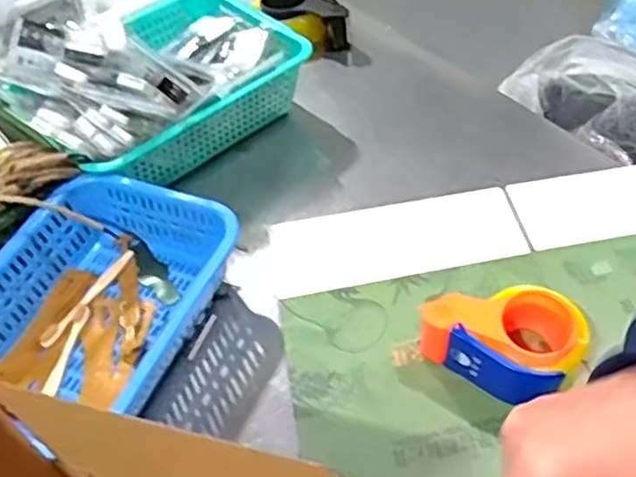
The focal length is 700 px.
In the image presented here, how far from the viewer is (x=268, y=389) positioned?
0.744 meters

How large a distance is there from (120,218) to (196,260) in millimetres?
100

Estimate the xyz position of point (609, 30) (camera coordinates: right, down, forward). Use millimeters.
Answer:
(914, -656, 2125)

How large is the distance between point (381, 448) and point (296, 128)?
1.642ft

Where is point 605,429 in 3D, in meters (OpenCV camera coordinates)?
(0.104, 0.069, 0.244)

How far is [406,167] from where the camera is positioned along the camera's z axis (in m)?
0.945

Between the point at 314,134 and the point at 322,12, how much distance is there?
0.229 meters

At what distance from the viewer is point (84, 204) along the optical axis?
851mm

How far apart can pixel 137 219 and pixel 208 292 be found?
0.409ft

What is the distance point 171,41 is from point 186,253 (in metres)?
0.353

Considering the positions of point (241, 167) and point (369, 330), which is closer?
point (369, 330)

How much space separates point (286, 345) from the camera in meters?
0.774

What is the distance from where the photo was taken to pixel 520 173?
0.907 metres

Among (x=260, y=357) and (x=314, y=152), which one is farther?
(x=314, y=152)

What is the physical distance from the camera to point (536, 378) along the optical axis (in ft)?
2.086

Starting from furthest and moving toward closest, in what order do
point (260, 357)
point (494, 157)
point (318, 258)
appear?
point (494, 157) → point (318, 258) → point (260, 357)

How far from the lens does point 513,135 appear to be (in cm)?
97.3

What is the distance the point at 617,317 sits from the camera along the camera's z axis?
75.3cm

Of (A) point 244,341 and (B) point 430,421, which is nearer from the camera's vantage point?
(B) point 430,421

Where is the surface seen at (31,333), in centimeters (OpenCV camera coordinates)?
(-30.9, 10.4, 80.0)

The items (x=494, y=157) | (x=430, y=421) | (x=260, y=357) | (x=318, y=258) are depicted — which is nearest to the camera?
(x=430, y=421)

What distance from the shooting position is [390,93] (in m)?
1.047

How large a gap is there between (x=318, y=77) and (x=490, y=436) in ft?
2.057
